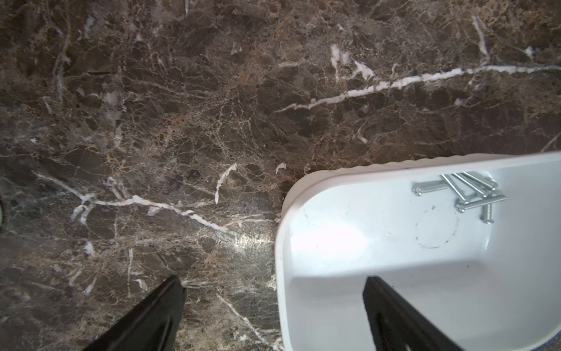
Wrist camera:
Is the surface at (192, 239) or the surface at (379, 299) the nearer one? the surface at (379, 299)
Is the surface at (221, 287) or the surface at (280, 134) the nearer one? the surface at (280, 134)
Is the surface at (122, 275) or the surface at (142, 111) the nearer one? the surface at (142, 111)
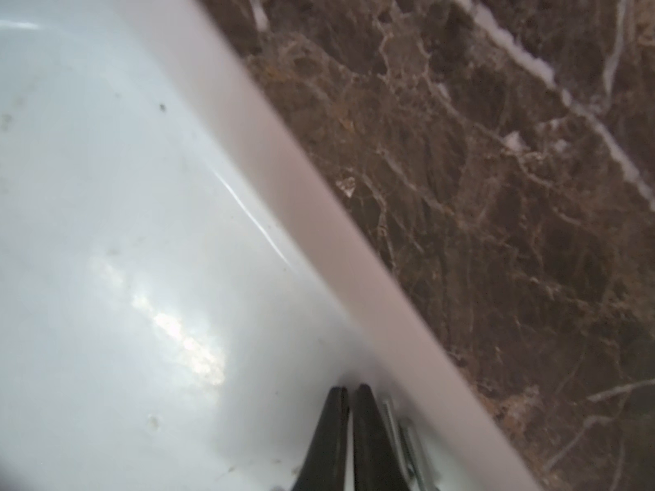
Is the surface at (498, 454) or the surface at (74, 116) the nearer one? the surface at (74, 116)
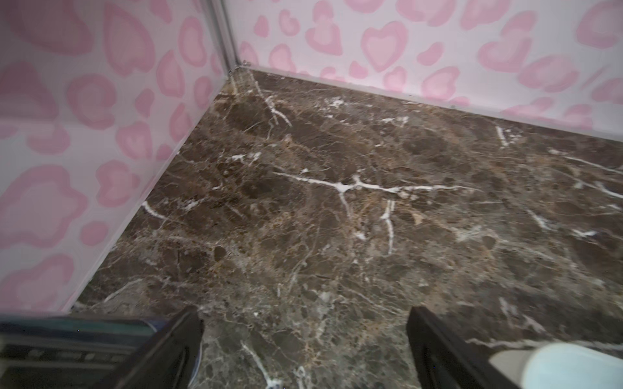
Is the surface at (54, 337) or the surface at (112, 259) the nearer one? the surface at (54, 337)
